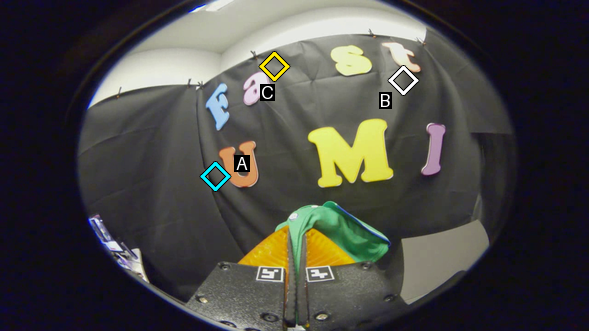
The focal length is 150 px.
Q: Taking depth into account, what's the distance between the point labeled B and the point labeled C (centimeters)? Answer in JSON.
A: {"answer_cm": 69.2}
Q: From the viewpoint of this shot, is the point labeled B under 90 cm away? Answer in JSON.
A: {"answer": true}
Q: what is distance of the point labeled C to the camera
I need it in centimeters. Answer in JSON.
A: {"answer_cm": 64.7}
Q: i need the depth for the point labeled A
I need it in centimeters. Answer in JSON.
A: {"answer_cm": 86.6}
